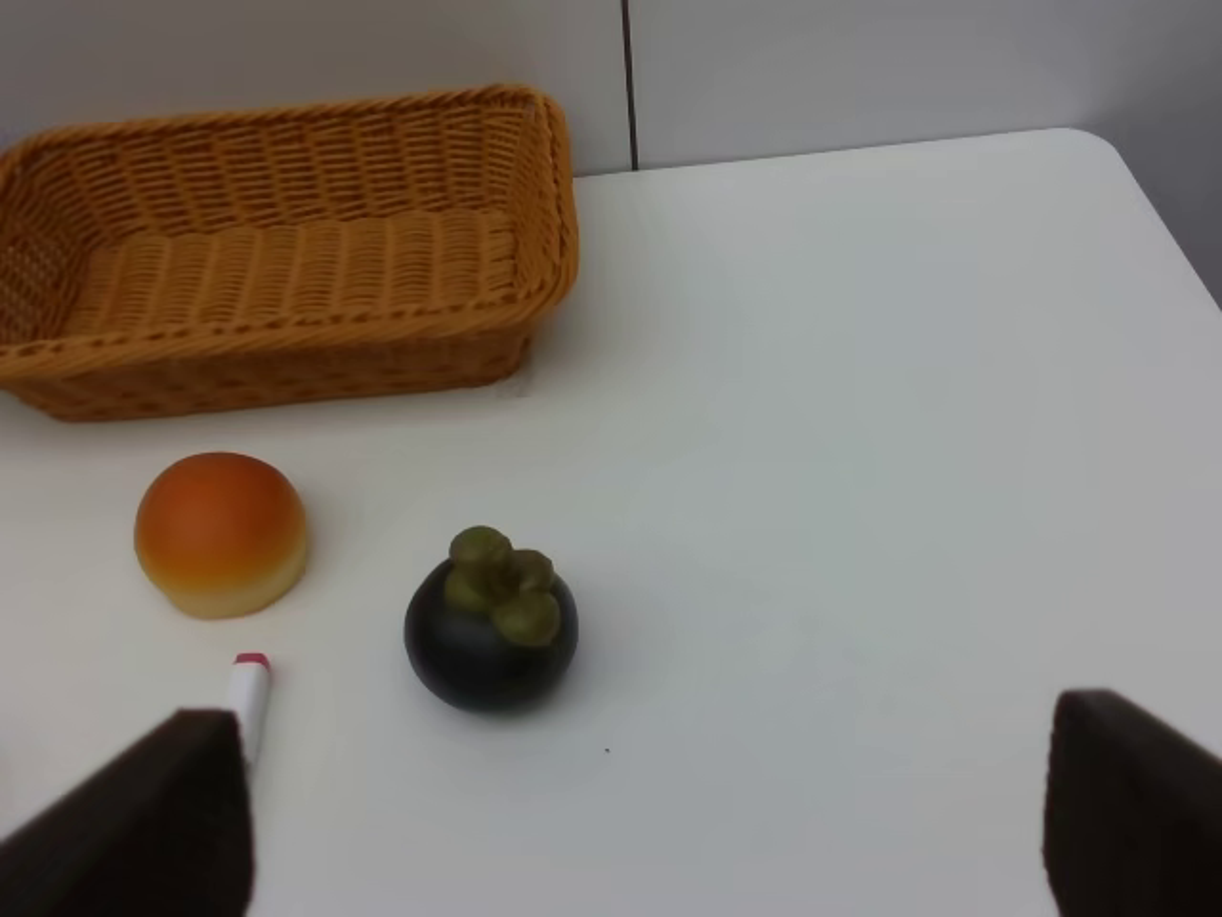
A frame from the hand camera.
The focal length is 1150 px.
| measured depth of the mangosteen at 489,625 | 41 cm |
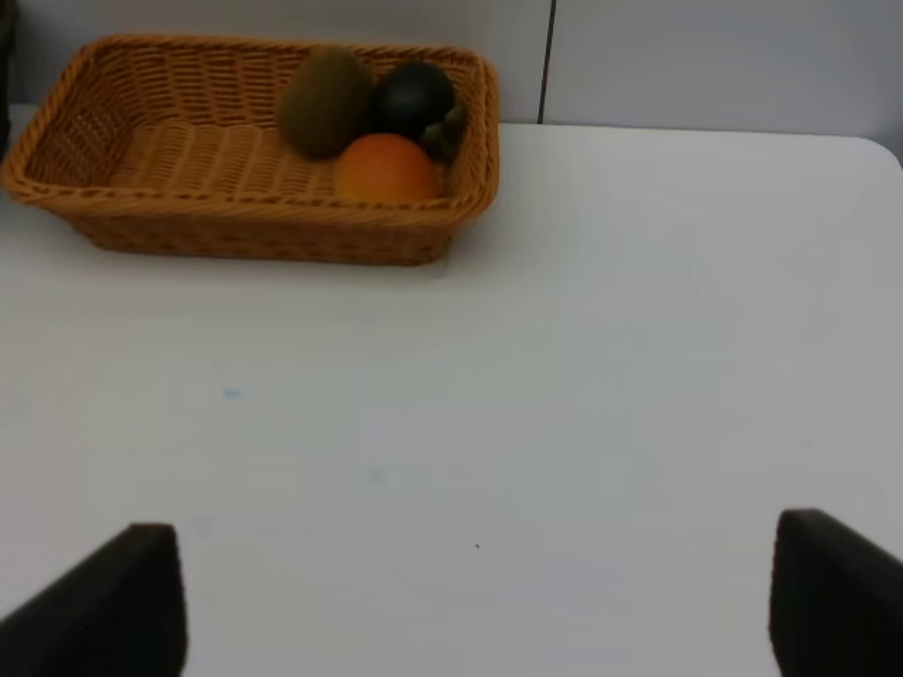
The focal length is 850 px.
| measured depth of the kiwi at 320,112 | 65 cm |
